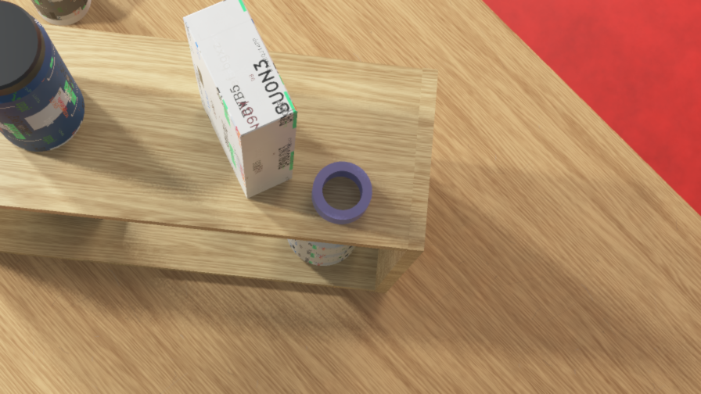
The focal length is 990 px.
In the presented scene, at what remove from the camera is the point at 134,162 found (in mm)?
799

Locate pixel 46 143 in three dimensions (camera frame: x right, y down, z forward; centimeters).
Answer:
(-23.6, -4.2, 77.2)

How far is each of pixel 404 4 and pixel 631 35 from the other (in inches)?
33.80

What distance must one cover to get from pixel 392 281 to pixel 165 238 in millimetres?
249

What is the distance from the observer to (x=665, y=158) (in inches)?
71.39

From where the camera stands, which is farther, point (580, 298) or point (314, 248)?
point (580, 298)

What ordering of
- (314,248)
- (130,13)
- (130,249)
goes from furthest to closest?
(130,13) → (130,249) → (314,248)

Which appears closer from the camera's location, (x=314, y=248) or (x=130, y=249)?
(x=314, y=248)

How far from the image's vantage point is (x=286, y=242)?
1.060 meters

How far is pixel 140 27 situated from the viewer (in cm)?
111.3

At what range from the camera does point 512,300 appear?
1078 mm

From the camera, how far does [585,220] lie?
1104 mm

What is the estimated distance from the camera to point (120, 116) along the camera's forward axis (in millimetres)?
806

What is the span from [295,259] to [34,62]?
45.4cm

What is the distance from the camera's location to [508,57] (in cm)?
114.0

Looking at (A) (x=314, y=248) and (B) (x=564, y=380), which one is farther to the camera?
(B) (x=564, y=380)

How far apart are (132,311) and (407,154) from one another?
38.9cm

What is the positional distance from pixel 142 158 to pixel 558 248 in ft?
1.644

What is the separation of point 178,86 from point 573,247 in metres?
0.500

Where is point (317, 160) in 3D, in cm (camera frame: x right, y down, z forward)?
(-2.7, -3.0, 81.1)

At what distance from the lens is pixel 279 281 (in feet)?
3.471

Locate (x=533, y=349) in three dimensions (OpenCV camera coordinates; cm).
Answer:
(19.6, 16.3, 106.8)

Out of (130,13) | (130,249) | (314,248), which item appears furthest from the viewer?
(130,13)
